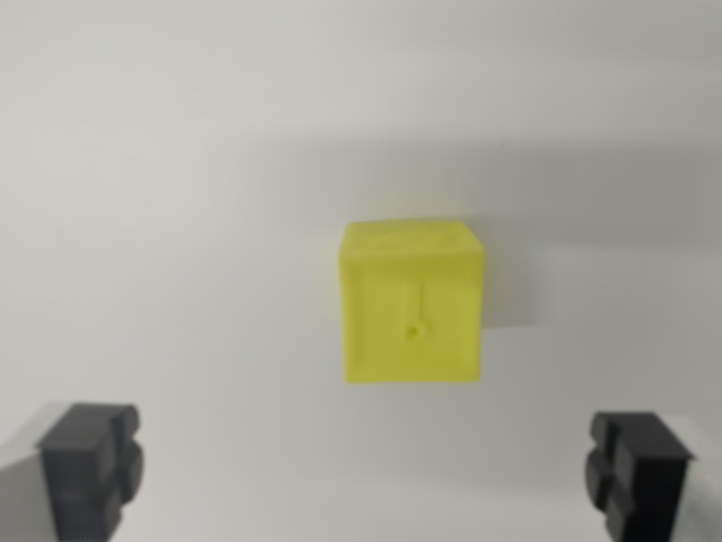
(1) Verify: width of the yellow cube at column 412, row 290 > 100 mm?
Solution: no
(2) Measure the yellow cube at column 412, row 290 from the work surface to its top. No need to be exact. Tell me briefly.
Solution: It stands 50 mm high.
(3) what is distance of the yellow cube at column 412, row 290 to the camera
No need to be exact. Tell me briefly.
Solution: About 218 mm from the camera.
